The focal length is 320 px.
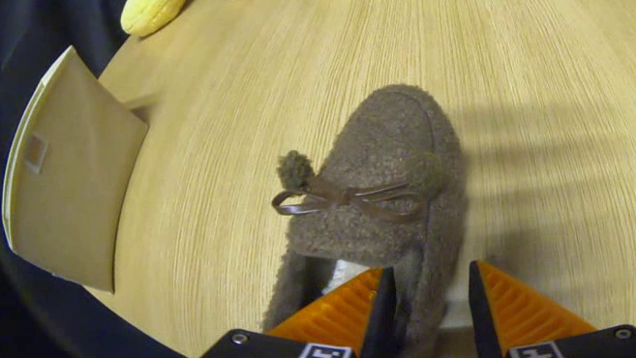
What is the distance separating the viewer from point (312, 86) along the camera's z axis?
300 millimetres

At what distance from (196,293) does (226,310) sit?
0.036m

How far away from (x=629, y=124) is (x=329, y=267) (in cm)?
25.5

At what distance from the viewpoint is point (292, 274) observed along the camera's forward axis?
0.154 m

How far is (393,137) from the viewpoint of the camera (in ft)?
0.524

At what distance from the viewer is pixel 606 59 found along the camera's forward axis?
7.17 inches

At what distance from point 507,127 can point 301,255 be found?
0.180 meters

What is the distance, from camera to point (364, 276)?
13.8cm

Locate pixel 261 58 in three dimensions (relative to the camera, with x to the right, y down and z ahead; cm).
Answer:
(-7.7, -15.9, 35.6)

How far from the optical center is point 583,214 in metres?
0.155

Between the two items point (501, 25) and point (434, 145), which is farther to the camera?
point (501, 25)

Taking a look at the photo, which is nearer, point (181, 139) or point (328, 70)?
point (328, 70)

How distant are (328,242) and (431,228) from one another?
1.92 inches

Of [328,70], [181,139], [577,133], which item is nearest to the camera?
[577,133]

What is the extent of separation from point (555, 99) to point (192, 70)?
0.453m

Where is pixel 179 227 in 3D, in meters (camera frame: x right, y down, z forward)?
(-0.142, 0.057, 0.293)

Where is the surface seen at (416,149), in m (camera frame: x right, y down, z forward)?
(0.049, -0.017, 0.153)

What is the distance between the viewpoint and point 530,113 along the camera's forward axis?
7.84 inches

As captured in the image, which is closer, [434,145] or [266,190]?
[434,145]

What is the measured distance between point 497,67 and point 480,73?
0.017 m

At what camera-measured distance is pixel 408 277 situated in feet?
0.445

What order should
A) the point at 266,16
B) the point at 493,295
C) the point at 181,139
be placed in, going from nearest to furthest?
the point at 493,295 < the point at 181,139 < the point at 266,16

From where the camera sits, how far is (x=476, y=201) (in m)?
0.192
